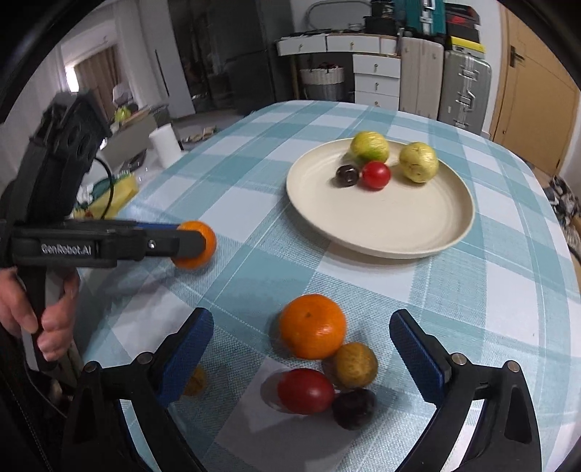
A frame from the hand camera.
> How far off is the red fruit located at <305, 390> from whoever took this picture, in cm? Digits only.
9.9
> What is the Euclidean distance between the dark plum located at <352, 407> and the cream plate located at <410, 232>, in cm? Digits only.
15.5
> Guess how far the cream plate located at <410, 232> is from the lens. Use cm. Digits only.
18.8
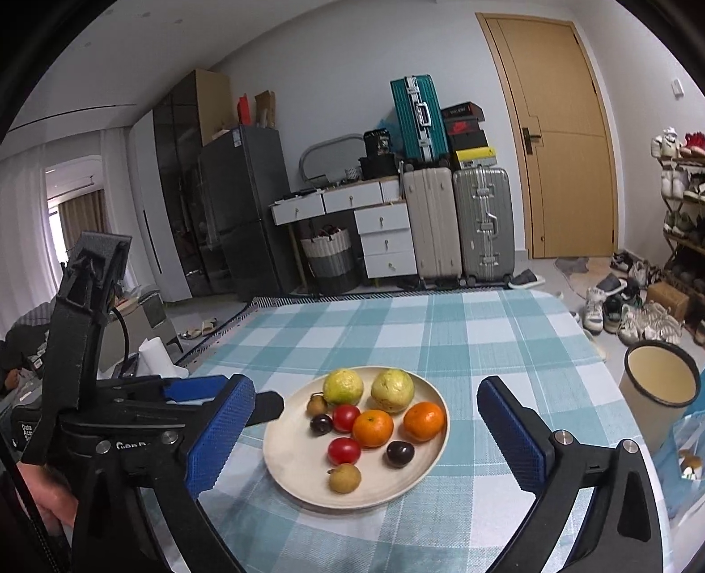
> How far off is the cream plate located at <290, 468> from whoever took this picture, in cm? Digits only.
23.1
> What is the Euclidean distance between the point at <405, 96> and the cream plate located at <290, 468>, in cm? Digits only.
184.2
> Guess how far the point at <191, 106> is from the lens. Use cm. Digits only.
185.0
